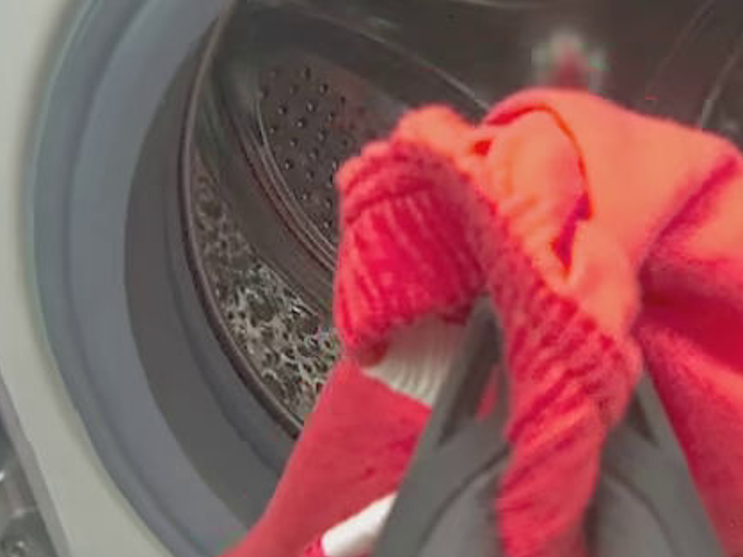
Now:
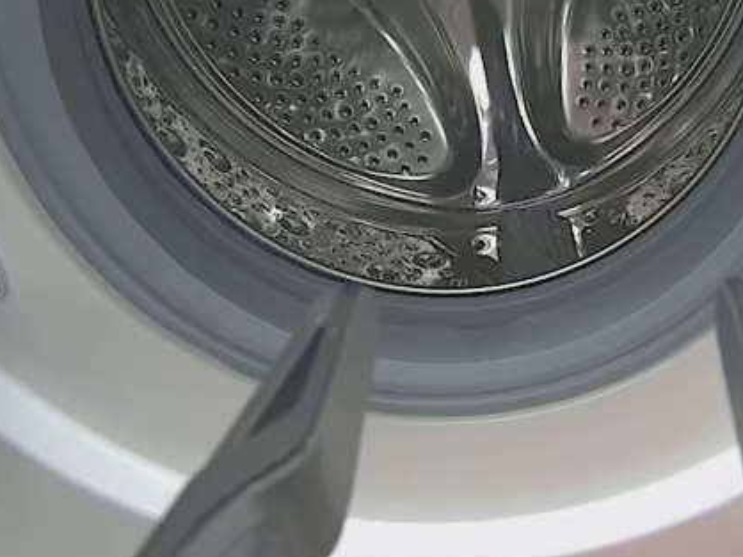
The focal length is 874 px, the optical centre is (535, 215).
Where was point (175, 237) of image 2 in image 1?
[260, 508]
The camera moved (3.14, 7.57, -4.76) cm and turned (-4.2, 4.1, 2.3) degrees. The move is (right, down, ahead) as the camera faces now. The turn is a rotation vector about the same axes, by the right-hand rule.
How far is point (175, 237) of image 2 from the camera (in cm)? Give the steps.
Match in image 1: (260, 508)
Lens distortion: small
Without the rotation = (260, 508) rotated by (4.2, -4.1, -2.3) degrees = (207, 457)
Parallax in y = 457 − 237 = 220 px
Pixels from centre = 457 − 215 = 242 px
Depth = (focal length × move down − pixels from centre × move ahead) ÷ parallax = (874 × 7.57 − 242 × (-4.76)) ÷ 220 = (6616.18 − (-1151.92)) ÷ 220 = 7768.1 ÷ 220 = 35.3 cm
